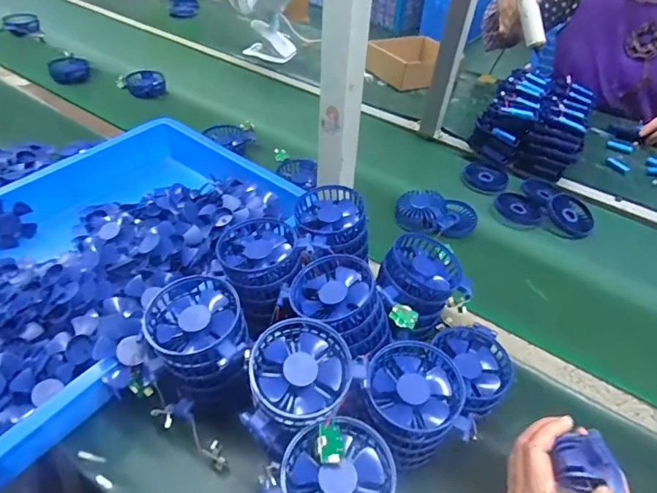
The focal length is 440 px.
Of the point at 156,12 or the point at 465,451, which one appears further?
the point at 156,12

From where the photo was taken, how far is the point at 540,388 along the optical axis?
0.54 meters

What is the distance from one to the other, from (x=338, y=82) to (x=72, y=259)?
39.1cm

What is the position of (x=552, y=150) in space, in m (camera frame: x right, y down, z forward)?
(0.433, -0.187, 0.853)

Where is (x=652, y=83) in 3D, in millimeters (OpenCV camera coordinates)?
(747, -376, 1015)

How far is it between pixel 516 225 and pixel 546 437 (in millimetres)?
463

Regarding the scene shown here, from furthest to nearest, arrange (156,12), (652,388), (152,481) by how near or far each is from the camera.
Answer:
1. (156,12)
2. (652,388)
3. (152,481)

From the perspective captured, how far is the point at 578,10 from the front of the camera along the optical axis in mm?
1088

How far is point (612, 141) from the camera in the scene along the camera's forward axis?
97.0 cm

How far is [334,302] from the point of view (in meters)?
0.46

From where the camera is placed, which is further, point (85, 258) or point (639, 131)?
point (639, 131)

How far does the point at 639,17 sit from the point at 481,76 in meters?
0.37

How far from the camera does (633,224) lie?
0.81 metres

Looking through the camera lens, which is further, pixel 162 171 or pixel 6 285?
pixel 162 171

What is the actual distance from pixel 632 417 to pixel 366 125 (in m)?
0.69

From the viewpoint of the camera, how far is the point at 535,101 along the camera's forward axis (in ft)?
2.96

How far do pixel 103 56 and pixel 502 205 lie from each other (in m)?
1.04

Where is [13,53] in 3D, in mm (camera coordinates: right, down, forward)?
(-804, -492, 1123)

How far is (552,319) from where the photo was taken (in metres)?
0.78

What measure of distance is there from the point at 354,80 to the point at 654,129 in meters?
0.79

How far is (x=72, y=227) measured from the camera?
68.6cm

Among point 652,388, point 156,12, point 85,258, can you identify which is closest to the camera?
point 85,258

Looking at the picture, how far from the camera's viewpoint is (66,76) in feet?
3.35
